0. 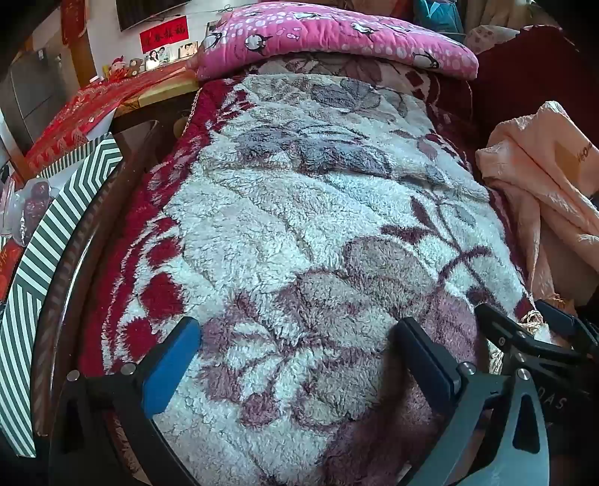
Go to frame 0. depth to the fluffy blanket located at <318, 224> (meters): 0.140
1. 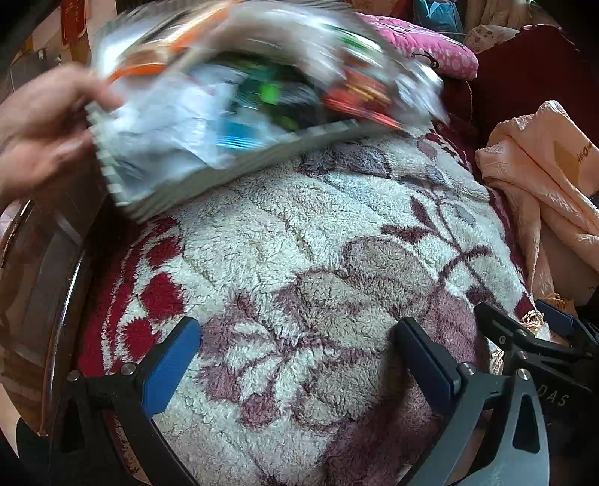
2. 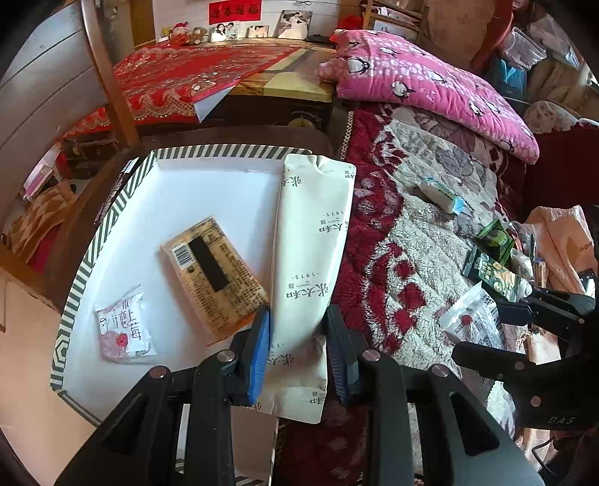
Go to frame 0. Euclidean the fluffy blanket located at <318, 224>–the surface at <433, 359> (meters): 0.099
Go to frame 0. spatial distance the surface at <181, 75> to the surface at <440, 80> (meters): 0.608
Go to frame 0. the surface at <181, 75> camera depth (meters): 0.411
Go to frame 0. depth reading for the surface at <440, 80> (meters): 0.283
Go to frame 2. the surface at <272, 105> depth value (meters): 0.487
